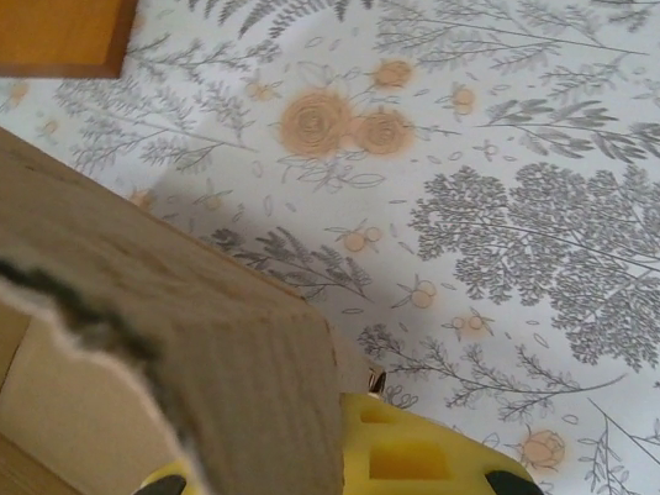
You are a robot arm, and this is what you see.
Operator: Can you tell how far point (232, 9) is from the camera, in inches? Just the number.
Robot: 12.5
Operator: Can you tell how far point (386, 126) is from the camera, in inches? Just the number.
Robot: 11.2
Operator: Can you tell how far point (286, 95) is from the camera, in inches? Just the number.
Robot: 11.7
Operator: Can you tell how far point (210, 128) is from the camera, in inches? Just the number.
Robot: 11.8
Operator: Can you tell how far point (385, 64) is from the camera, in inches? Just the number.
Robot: 11.5
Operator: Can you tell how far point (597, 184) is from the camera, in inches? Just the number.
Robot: 10.2
